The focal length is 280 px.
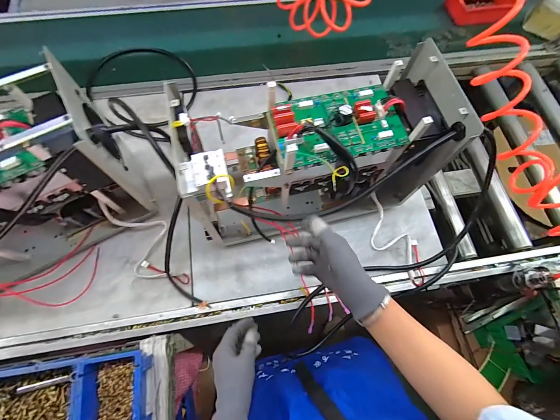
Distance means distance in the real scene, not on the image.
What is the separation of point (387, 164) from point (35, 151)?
588 mm

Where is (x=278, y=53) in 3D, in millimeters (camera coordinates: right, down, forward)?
(-7, -573, 1024)

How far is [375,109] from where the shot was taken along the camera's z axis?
479 millimetres

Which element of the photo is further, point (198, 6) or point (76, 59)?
point (198, 6)

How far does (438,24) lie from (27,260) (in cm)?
142.1

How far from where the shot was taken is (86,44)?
90.1cm

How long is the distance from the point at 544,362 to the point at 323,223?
942 mm

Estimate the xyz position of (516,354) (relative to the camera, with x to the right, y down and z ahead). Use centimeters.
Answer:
(72.5, 44.5, 86.1)

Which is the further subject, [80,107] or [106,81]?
[106,81]

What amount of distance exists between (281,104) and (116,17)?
84.0cm

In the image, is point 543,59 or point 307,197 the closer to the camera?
point 307,197

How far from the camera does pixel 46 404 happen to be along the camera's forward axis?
48.9 cm

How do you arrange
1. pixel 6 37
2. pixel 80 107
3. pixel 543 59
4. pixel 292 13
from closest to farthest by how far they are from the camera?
1. pixel 80 107
2. pixel 292 13
3. pixel 6 37
4. pixel 543 59

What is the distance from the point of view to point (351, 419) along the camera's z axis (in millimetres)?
391

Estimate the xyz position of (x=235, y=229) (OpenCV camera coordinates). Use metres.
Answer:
(-0.105, 0.046, 0.658)

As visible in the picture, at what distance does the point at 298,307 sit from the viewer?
612 millimetres

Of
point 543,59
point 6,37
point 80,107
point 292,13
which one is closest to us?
point 80,107

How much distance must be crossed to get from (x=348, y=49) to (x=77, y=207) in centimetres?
96.3

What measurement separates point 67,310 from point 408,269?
73.8 cm

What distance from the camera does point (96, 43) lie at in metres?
0.91

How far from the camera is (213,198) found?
1.311 ft

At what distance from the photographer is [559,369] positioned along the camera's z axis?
2.664ft

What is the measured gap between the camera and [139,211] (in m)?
0.66
